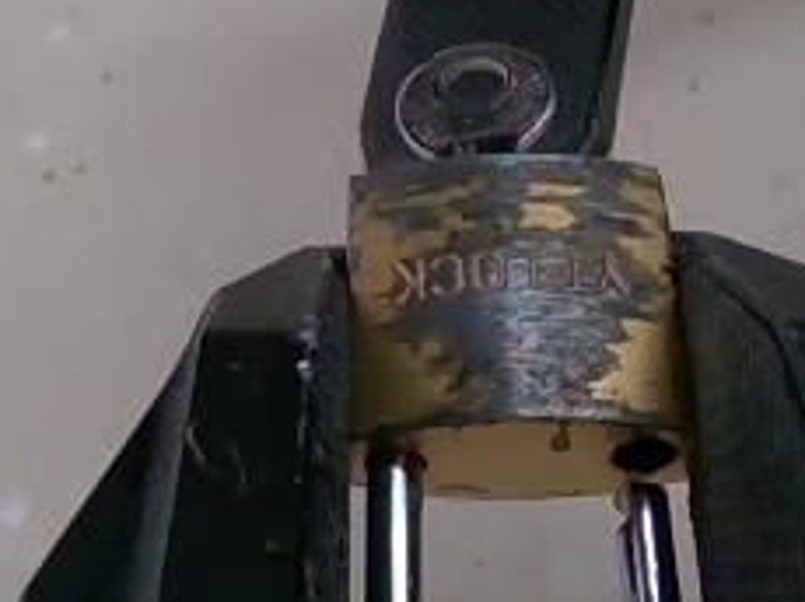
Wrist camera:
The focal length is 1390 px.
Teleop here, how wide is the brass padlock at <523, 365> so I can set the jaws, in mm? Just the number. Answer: 22
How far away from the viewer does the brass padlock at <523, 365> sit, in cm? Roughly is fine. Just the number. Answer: 9
